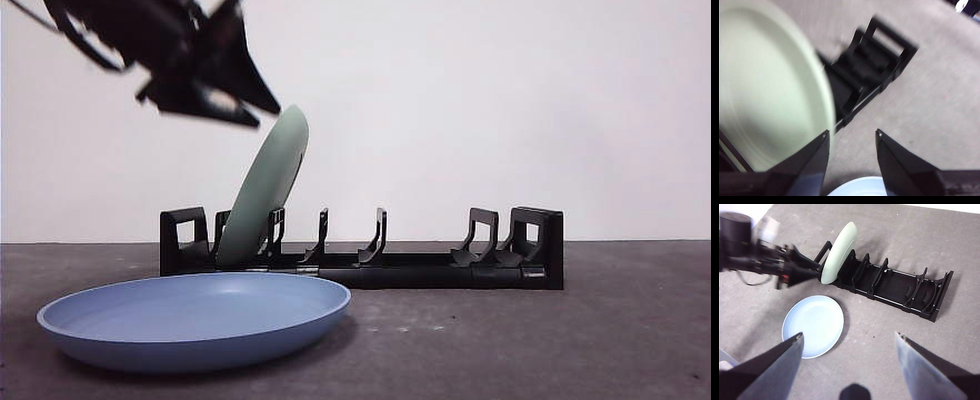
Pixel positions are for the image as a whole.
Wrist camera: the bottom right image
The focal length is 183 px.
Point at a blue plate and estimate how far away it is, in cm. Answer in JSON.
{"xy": [813, 324], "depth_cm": 58.2}
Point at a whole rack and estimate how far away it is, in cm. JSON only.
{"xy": [894, 291], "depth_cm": 56.0}
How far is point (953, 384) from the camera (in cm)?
7.4
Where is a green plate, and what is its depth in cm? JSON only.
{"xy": [839, 250], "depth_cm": 46.2}
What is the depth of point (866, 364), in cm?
49.2
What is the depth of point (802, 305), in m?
0.60
